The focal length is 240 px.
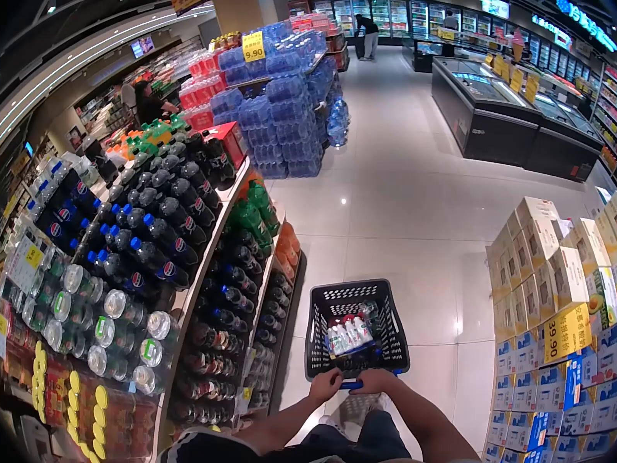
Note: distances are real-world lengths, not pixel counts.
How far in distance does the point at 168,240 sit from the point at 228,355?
1.670 feet

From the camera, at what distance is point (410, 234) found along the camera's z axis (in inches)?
65.69

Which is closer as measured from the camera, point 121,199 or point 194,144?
point 121,199

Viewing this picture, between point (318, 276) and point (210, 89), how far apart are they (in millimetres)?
1914

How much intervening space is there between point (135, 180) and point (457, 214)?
211.0cm

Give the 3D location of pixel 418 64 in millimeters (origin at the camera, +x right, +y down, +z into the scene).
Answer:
(2285, -3530, 3702)

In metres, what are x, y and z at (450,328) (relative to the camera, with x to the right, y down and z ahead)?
(0.878, 0.606, 1.194)

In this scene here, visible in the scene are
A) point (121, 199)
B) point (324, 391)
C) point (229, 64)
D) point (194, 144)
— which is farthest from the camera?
point (229, 64)

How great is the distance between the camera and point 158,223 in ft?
1.921

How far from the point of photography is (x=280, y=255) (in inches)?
52.49

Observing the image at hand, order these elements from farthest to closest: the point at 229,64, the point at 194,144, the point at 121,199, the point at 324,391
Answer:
the point at 229,64, the point at 194,144, the point at 121,199, the point at 324,391

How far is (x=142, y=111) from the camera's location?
1790mm

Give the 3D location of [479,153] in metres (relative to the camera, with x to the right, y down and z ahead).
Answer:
(1.736, -0.798, 1.867)

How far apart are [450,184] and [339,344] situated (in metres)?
1.730

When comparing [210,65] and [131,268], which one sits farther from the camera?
[210,65]

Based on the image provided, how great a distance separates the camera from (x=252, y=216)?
1058 mm

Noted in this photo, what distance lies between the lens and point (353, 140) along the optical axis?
2.452m

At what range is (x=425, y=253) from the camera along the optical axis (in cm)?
156.9

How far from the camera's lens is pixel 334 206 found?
194.1 centimetres

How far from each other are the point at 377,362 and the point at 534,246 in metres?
1.024

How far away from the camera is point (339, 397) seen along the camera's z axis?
1.101m

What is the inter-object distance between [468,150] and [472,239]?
1.056 m
